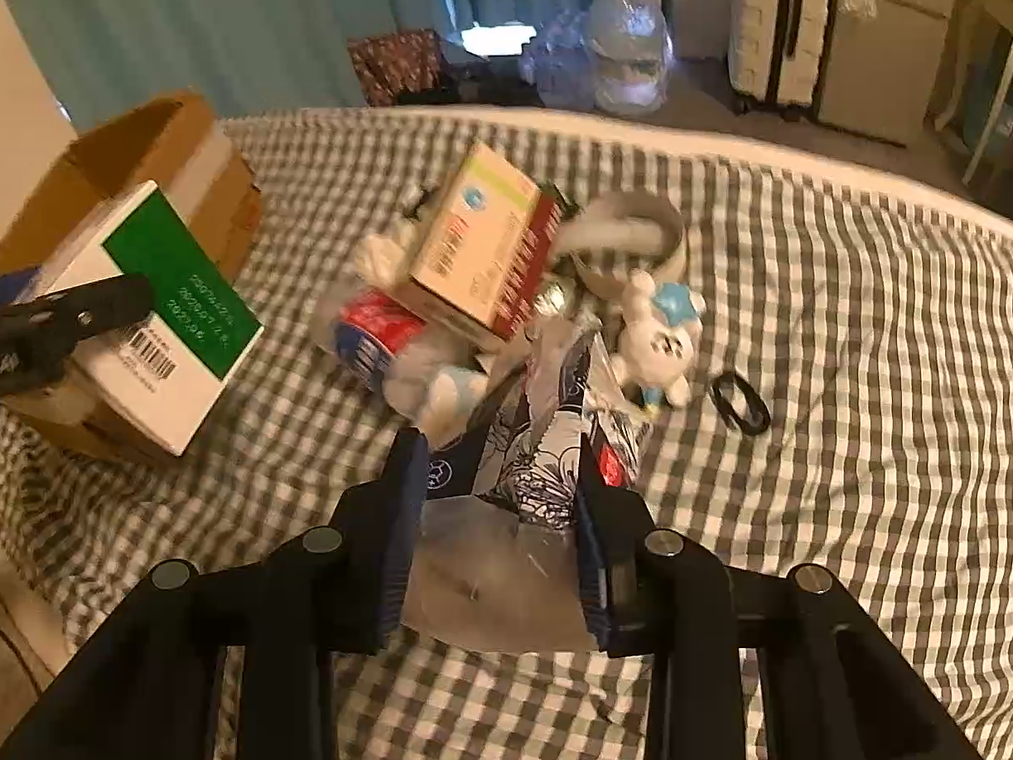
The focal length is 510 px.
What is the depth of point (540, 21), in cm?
185.3
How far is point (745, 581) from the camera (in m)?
0.069
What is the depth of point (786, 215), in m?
0.330
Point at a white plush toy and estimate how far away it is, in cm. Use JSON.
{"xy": [656, 345], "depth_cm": 26.3}
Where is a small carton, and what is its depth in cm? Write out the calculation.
Location: (476, 263)
Opposite edges: (429, 218), (541, 276)
Size in pixels = √((541 - 429)² + (276 - 218)²) = 126 px
True size ≈ 7.3 cm
Depth = focal length × true size / size in pixels = 510 × 7.3 / 126 = 29.5 cm
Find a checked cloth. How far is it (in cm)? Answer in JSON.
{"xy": [914, 349], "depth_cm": 26.2}
